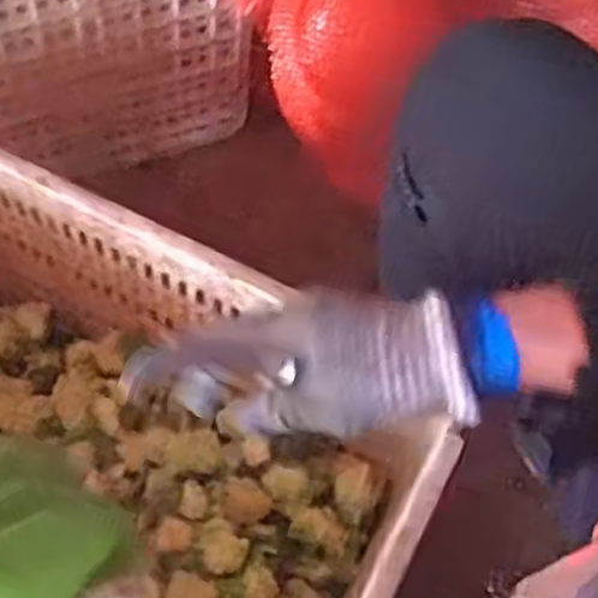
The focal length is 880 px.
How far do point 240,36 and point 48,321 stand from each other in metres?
0.362

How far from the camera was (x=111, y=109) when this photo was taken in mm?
951

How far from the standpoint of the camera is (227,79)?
97.1cm

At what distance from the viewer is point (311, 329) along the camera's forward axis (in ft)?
1.468

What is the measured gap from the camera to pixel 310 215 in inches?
45.09

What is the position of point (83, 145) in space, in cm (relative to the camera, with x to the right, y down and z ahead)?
(-24.9, -17.6, 98.5)

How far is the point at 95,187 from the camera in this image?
3.418 ft

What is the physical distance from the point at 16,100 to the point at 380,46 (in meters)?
0.380

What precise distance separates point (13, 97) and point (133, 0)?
162mm

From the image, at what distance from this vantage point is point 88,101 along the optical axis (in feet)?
3.047

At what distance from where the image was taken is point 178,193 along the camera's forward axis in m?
1.097

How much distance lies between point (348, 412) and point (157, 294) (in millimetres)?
336

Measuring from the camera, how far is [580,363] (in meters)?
0.436

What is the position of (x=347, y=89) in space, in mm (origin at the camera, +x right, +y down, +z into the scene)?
(38, -181, 775)

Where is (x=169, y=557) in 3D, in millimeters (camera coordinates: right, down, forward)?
(-110, 216, 727)

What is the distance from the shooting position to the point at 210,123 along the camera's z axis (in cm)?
101.6
